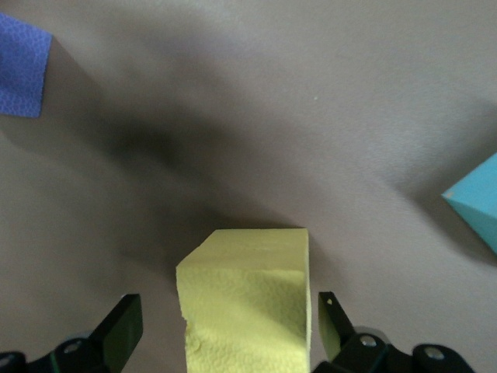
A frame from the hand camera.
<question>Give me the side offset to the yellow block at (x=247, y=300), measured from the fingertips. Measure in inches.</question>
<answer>right 0.4 inches</answer>
